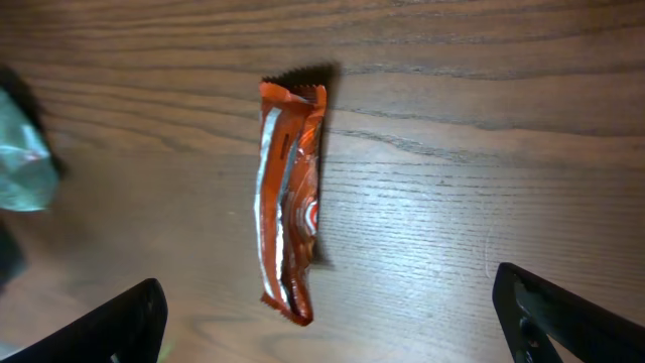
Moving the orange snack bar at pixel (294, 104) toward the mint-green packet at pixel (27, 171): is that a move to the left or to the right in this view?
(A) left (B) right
A
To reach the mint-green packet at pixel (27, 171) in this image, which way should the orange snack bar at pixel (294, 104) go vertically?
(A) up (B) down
B
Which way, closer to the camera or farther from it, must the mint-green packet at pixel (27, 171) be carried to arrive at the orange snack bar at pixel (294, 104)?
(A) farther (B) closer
B
